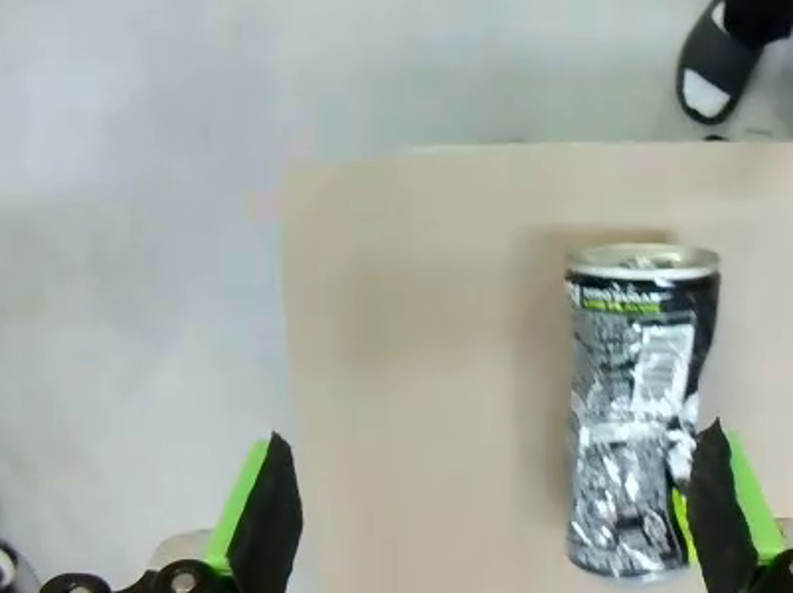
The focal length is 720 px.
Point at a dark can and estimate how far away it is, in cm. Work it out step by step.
Location: (641, 408)
Edge pixels: (572, 412), (697, 412)
Size in pixels = 697 - 572 = 125 px
Physical size ≈ 4.1 cm
Depth = focal length * physical size / size in pixels = 720 * 4.1 / 125 = 23.6 cm
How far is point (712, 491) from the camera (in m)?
0.122
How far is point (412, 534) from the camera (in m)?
0.273
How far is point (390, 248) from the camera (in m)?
0.258
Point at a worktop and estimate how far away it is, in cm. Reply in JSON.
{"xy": [404, 372], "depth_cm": 26.3}
